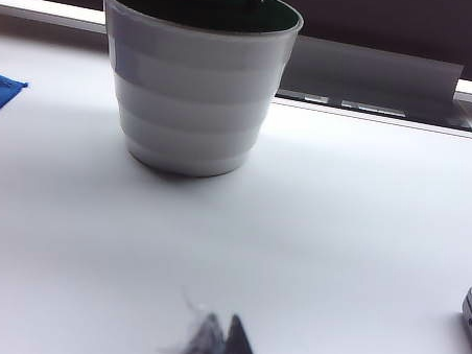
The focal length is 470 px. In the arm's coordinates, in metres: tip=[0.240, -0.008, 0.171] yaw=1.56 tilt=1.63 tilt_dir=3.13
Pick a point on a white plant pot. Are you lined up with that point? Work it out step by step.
White plant pot: at (194, 88)
Where the gripper would land, going straight down: below the image
Error right in the image ≈ -0.038 m
Error up in the image ≈ 0.256 m
Image right, in the arm's axes = (cos(yaw), sin(yaw)) = (cos(1.56), sin(1.56)) = (0.011, 1.000)
Image up, in the arm's axes = (-sin(yaw), cos(yaw)) = (-1.000, 0.011)
Move = error right * image right + error up * image up = -0.038 * (0.011, 1.000) + 0.256 * (-1.000, 0.011) = (-0.256, -0.035) m
Goal = tip + move = (0.240, -0.008) + (-0.256, -0.035) = (-0.016, -0.043) m
Distance to move = sqrt((-0.256)^2 + (-0.035)^2) = 0.258 m
Lined up (within 0.02 m)? 0.258 >= 0.02, so no
